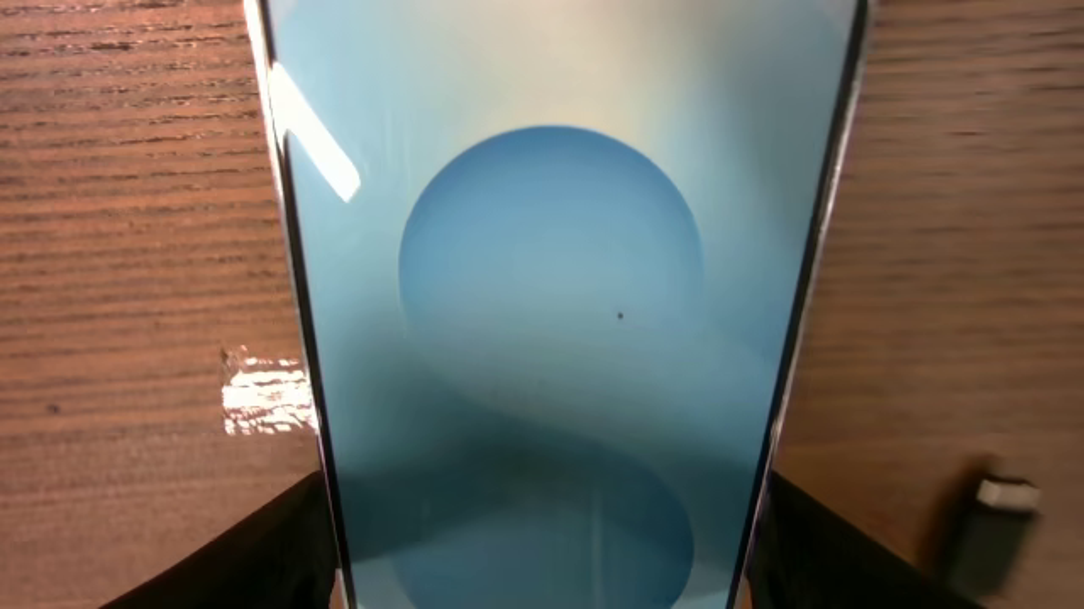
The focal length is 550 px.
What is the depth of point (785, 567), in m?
0.08
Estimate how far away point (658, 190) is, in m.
0.07
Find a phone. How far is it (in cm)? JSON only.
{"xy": [554, 159], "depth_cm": 6.9}
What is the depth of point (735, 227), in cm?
7.3
